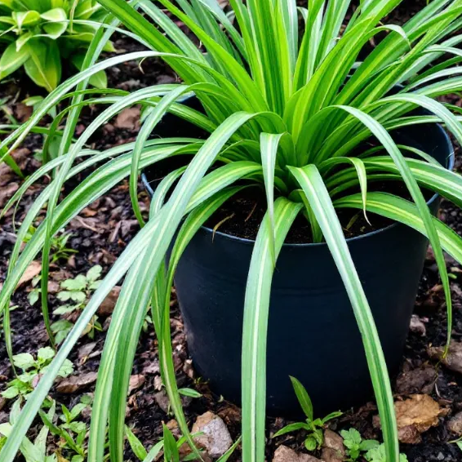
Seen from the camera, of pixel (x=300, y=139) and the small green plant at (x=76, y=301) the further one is the small green plant at (x=76, y=301).
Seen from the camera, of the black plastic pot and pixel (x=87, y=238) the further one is pixel (x=87, y=238).
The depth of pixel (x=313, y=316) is 80.8 cm.
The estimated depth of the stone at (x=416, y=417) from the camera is 89.4 cm.
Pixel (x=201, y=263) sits 81.1 cm from the camera.
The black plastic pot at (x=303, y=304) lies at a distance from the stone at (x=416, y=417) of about 18.5 cm.
